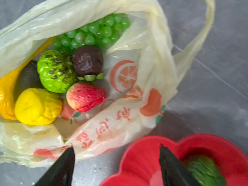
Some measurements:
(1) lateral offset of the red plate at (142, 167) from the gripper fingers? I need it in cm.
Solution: 4.3 cm right
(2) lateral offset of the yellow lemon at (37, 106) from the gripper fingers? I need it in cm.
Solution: 12.5 cm left
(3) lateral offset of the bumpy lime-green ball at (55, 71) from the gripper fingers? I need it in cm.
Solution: 9.6 cm left
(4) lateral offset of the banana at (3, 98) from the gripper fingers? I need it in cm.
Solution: 18.4 cm left
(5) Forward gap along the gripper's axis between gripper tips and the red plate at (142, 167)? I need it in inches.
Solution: 2.3 in
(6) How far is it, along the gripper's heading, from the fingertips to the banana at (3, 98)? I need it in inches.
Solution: 4.6 in
